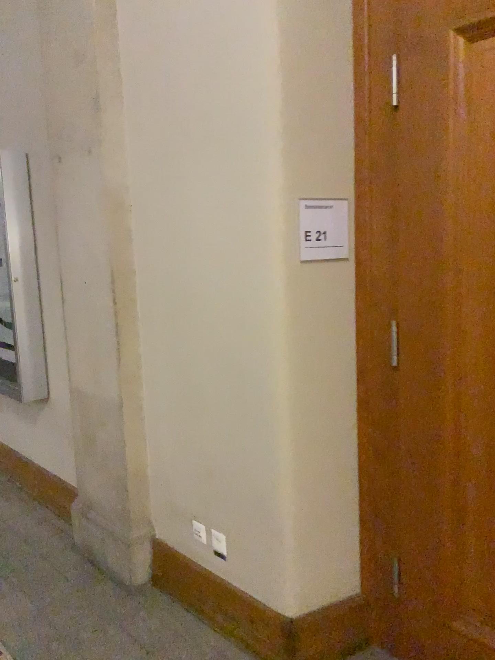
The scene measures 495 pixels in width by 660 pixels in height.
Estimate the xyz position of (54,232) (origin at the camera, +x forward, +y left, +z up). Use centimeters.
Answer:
(290, 102, 48)

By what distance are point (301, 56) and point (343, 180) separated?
0.43m

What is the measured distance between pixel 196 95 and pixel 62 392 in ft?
6.48

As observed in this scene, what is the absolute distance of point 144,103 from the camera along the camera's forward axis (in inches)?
91.3

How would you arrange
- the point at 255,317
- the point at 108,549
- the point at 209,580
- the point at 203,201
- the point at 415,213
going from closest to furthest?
1. the point at 415,213
2. the point at 255,317
3. the point at 203,201
4. the point at 209,580
5. the point at 108,549

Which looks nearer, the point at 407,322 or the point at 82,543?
the point at 407,322

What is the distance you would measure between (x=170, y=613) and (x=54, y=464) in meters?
1.41

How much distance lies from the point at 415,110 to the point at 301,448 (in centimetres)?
120

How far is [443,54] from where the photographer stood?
167 cm

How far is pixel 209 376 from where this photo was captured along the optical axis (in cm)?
222

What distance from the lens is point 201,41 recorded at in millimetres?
2012

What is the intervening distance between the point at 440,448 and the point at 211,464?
924 mm

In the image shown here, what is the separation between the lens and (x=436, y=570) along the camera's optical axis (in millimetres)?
1902

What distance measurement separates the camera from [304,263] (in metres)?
1.90

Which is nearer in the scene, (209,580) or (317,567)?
(317,567)

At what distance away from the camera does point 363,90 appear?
189 centimetres

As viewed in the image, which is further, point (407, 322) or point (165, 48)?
point (165, 48)

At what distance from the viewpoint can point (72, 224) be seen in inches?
106

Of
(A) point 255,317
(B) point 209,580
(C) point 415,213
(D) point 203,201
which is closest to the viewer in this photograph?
(C) point 415,213

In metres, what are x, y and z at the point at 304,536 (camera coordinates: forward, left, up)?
(1.98, -0.21, -0.77)

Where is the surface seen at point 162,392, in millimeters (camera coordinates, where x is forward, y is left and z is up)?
(2480, 381, -313)

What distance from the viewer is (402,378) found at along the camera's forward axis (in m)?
1.92

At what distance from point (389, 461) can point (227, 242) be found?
39.6 inches
